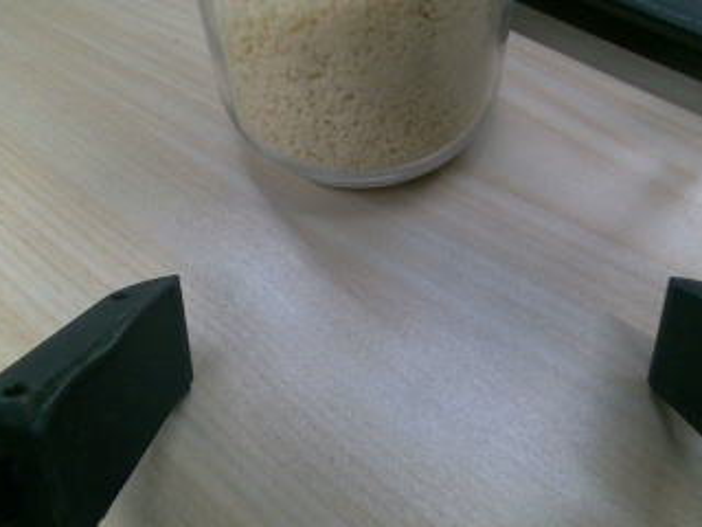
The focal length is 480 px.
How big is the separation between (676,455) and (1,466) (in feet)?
0.48

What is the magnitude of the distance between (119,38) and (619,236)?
0.696ft

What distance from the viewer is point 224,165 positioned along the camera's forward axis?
0.17m

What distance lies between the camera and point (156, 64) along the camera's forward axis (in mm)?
197

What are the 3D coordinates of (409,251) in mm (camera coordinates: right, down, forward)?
(19, -4, 153)

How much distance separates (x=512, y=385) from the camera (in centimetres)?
13.2

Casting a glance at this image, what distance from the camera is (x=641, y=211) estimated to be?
15.8 centimetres

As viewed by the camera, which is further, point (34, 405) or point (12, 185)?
point (12, 185)

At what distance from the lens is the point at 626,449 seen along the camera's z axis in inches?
4.84

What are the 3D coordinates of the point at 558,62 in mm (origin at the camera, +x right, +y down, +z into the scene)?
(87, -84, 194)

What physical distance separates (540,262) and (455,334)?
38 mm

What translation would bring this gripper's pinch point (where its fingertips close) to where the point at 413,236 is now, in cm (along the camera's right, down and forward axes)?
(0.6, -1.5, 4.4)

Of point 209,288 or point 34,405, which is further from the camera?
point 209,288

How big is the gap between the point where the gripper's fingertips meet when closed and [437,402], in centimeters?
3.8

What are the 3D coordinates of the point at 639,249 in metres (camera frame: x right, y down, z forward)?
(0.095, -0.005, 0.151)

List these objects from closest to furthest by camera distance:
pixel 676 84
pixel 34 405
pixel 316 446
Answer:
1. pixel 34 405
2. pixel 316 446
3. pixel 676 84

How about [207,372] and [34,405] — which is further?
[207,372]

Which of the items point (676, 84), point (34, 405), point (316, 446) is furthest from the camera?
point (676, 84)

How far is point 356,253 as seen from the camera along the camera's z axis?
0.15 metres

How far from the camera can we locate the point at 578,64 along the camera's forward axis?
0.19m

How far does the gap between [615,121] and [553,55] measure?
4.1 cm

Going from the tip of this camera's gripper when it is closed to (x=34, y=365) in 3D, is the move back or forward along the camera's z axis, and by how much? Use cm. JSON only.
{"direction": "back", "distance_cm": 4.2}

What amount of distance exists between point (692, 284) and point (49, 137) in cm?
20.4

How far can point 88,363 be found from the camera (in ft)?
0.23

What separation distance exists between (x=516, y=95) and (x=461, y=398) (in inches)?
4.82

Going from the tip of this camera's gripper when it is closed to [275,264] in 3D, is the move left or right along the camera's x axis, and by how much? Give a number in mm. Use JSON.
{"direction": "left", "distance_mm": 39}

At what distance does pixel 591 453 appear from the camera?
123mm
